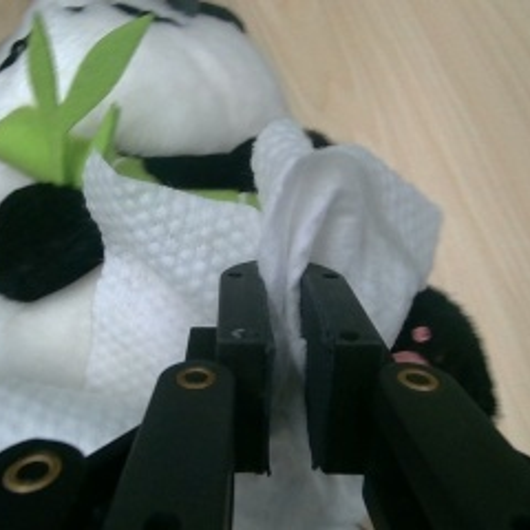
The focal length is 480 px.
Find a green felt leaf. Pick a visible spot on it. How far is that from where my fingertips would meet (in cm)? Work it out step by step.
Where the fingertips would meet: pixel (267, 293), depth ≈ 11.2 cm
Green felt leaf: pixel (111, 54), depth ≈ 14.5 cm
Ahead = object depth - fingertip depth = 14.5 - 11.2 = 3.3 cm
Right of the fingertips ≈ -4.4 cm
Down from the fingertips ≈ -7.0 cm
Straight-line distance = √(ahead² + right² + down²) = √(3.3² + (-4.4)² + (-7.0)²) = 8.9 cm
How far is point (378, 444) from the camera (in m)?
0.067
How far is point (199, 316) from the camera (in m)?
0.109
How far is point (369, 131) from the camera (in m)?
0.270
